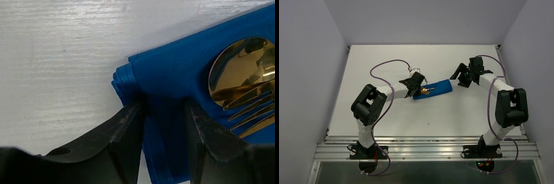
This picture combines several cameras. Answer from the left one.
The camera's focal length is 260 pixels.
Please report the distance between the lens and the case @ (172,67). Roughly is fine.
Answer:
Roughly 14 cm
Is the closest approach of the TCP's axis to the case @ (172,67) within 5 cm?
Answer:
Yes
